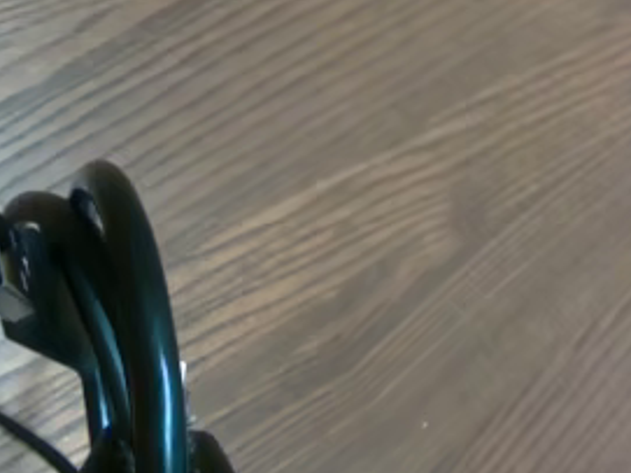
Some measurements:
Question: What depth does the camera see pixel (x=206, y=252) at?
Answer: 353 millimeters

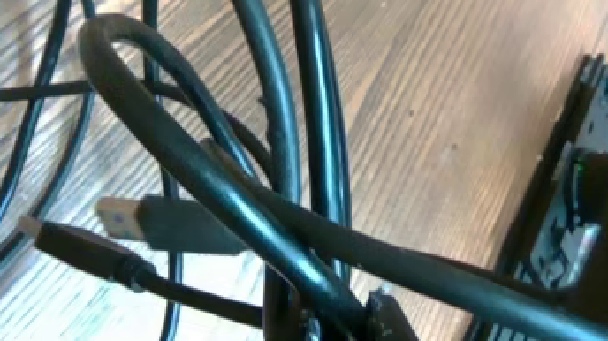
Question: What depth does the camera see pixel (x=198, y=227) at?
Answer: 141 millimeters

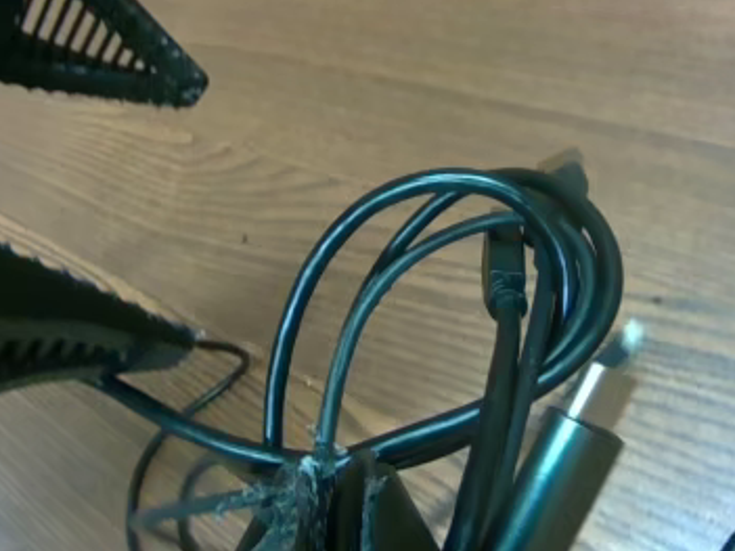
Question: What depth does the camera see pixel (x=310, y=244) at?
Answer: 424 millimeters

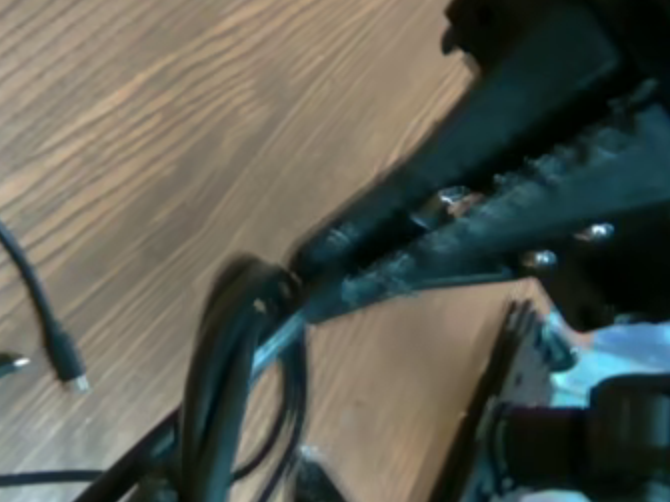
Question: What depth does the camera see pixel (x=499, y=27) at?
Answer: 173 millimeters

